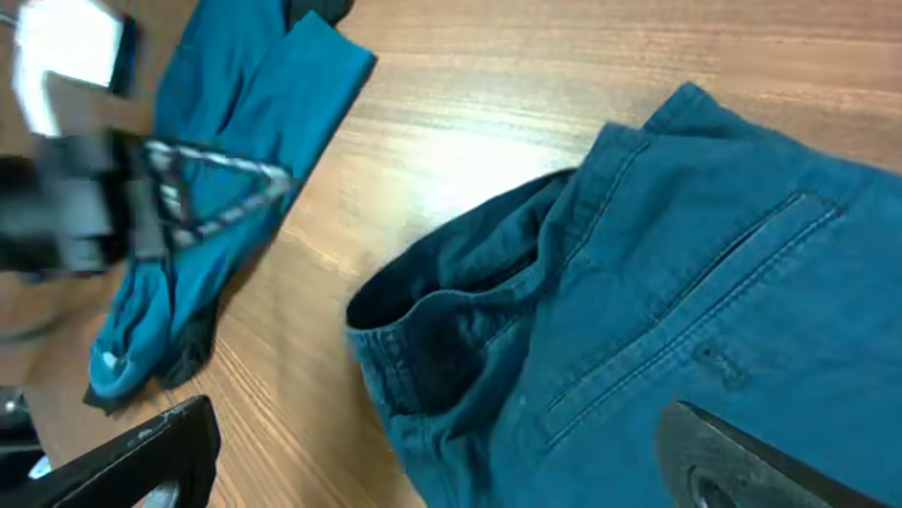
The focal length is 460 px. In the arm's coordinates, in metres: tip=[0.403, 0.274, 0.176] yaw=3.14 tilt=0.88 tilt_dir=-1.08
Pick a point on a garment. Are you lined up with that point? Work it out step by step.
Garment: pixel (555, 273)
Spot straight below the gripper: (617, 410)
Gap right in the picture ≈ -0.015 m
Gap up in the picture ≈ 0.069 m
Picture right, in the arm's axes = (cos(yaw), sin(yaw)) = (cos(3.14), sin(3.14)) = (-1.000, 0.002)
Picture up, in the arm's axes = (-sin(yaw), cos(yaw)) = (-0.002, -1.000)
Move = gap right × picture right + gap up × picture up = -0.015 × (-1.000, 0.002) + 0.069 × (-0.002, -1.000) = (0.015, -0.069) m
Target = tip + move = (0.403, 0.274) + (0.015, -0.069) = (0.418, 0.205) m
Distance to move = √(0.015² + (-0.069)²) = 0.071 m
Lined up (within 0.02 m)? 0.071 ≥ 0.02, so no
